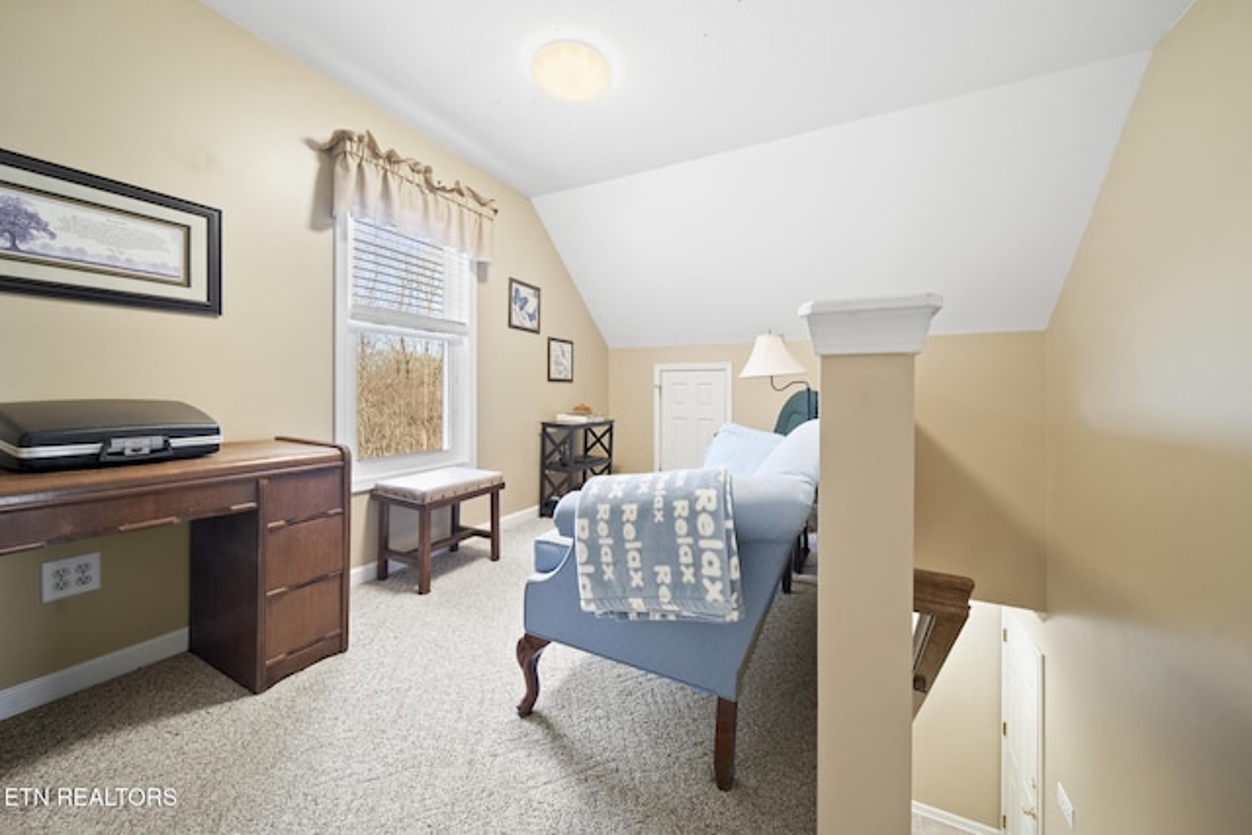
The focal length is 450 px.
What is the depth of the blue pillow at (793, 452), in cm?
152.1
